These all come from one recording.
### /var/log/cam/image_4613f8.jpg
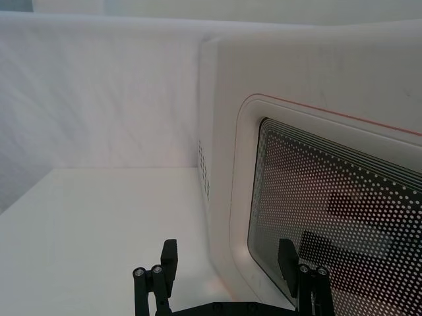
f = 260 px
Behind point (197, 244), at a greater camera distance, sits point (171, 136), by 0.19 metres.
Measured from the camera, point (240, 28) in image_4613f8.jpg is 0.48 metres away.
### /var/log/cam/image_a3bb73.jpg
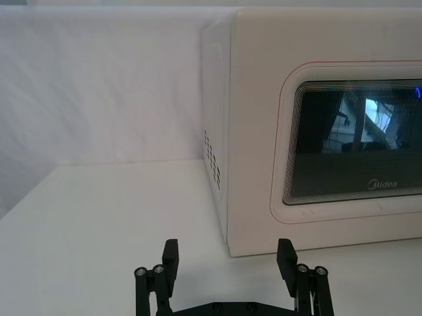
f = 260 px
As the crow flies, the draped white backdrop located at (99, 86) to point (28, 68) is 0.12 metres.
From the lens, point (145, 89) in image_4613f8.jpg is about 0.50 metres away.
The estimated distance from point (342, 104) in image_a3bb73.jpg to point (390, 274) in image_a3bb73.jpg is 0.18 metres.
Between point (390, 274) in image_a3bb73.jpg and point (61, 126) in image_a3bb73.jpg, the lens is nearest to point (390, 274) in image_a3bb73.jpg.
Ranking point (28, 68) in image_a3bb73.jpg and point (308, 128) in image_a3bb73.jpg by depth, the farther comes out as point (28, 68) in image_a3bb73.jpg.
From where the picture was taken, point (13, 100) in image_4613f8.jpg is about 0.49 metres away.
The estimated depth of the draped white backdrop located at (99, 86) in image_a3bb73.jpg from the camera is 0.48 metres.
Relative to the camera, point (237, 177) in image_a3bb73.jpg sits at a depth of 0.24 metres.
